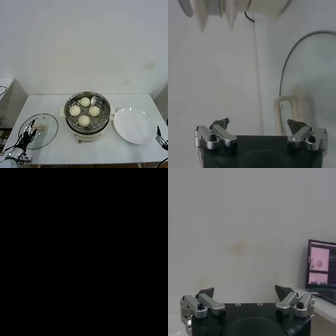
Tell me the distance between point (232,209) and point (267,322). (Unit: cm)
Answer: In the real scene, point (232,209) and point (267,322) are separated by 63.5 cm, point to point.
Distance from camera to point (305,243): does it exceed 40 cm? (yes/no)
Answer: Yes
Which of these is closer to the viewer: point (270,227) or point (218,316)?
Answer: Of point (270,227) and point (218,316), the camera is closer to point (218,316).
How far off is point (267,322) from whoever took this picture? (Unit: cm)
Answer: The camera's distance to point (267,322) comes out to 13.6 cm.
